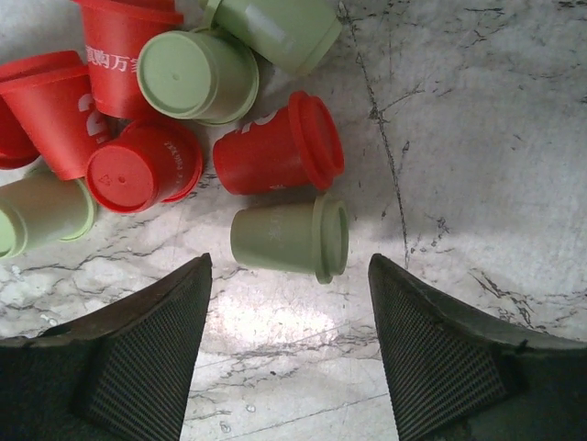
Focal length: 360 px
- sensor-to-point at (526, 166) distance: 14.8 centimetres.
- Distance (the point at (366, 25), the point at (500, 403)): 13.2 centimetres.
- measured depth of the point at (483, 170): 15.0 centimetres.
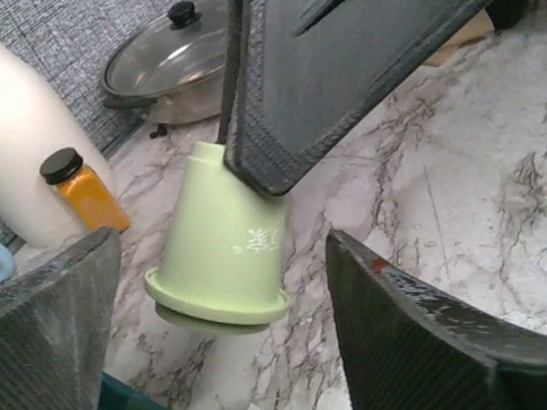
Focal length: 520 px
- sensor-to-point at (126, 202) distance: 59.2 centimetres.
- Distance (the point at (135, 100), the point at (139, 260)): 20.1 centimetres.
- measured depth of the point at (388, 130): 53.1 centimetres.
